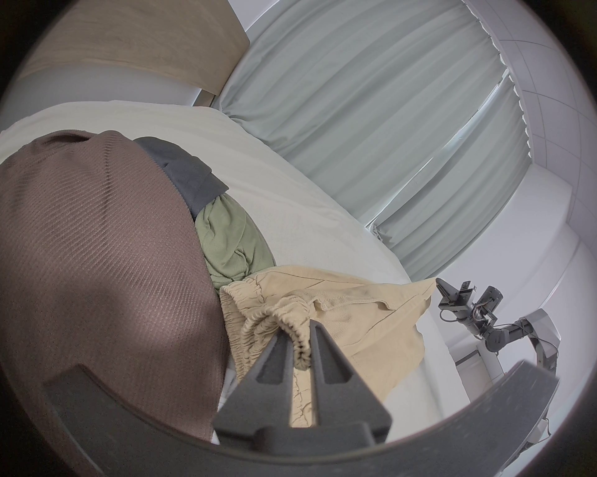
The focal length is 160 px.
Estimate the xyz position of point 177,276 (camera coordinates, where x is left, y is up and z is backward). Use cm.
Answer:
(8.7, -2.7, -9.7)

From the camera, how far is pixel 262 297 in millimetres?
134

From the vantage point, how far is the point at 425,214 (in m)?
1.21

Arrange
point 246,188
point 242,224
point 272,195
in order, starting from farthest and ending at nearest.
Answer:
point 272,195 > point 246,188 > point 242,224

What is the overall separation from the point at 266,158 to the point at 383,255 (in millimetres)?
873

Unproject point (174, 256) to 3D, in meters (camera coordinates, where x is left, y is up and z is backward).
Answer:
(0.092, -0.013, -0.102)

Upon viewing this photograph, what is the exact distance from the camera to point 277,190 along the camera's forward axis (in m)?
0.44

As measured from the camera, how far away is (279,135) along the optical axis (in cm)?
87.8

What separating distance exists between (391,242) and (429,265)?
735 millimetres

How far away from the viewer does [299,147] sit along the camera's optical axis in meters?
0.97

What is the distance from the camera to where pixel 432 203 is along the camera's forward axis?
113.7 cm

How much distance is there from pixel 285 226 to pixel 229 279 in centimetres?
19.4

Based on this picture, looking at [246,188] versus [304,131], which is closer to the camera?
[246,188]

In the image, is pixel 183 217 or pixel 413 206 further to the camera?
pixel 413 206

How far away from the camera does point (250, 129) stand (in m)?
0.85

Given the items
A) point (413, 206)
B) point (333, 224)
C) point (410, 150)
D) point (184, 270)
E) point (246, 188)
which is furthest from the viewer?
point (413, 206)

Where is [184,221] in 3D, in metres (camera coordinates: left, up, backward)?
(0.100, 0.015, -0.123)

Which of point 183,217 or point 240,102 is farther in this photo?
point 240,102

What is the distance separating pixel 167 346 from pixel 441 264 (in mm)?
2385

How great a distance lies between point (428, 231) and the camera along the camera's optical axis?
52.31 inches

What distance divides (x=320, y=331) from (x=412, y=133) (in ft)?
4.44

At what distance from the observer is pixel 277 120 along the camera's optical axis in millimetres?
838

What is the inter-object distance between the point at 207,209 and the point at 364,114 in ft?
3.71
